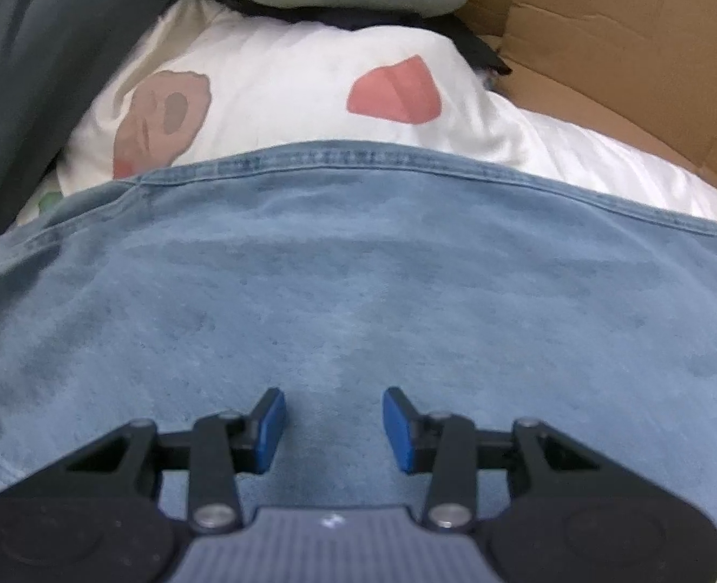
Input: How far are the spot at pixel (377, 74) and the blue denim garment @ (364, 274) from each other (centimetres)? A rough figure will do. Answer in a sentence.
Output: As the crow flies, the spot at pixel (377, 74) to the blue denim garment @ (364, 274) is 13 centimetres.
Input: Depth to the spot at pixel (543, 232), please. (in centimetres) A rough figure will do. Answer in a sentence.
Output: Measured from the camera, the spot at pixel (543, 232) is 19 centimetres away.
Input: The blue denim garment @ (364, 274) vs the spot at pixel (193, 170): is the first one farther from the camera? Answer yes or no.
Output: No.
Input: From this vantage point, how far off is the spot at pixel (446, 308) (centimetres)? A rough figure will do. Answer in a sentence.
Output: The spot at pixel (446, 308) appears at a camera distance of 17 centimetres.
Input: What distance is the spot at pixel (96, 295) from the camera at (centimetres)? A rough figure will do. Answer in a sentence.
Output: The spot at pixel (96, 295) is at a depth of 17 centimetres.
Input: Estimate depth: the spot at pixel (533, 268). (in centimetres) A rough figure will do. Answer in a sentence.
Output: The camera is separated from the spot at pixel (533, 268) by 18 centimetres.
